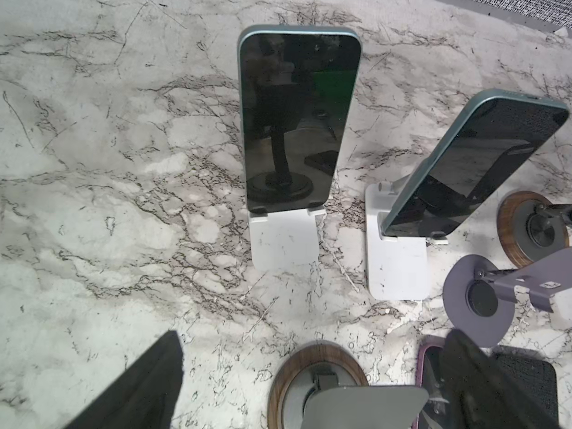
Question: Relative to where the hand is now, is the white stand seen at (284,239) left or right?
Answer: Left

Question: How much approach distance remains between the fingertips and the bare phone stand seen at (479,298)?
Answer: 16.9 cm

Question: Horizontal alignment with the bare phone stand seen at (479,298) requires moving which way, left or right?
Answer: Right

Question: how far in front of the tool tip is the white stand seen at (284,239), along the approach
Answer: 17.6 cm

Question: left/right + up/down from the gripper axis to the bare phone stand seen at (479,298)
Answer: Right by 18.0 cm / down by 16.9 cm

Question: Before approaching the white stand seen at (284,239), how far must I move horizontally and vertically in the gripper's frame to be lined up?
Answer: Left by 2.2 cm / down by 10.2 cm

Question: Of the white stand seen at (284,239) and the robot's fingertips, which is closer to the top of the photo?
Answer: The white stand seen at (284,239)

